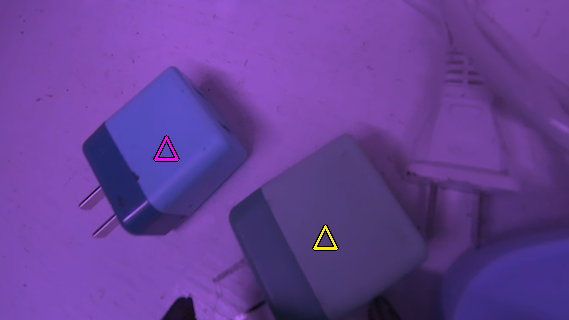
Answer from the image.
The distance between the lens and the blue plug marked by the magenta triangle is 115 mm.
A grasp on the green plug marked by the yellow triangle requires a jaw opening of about 45 mm.
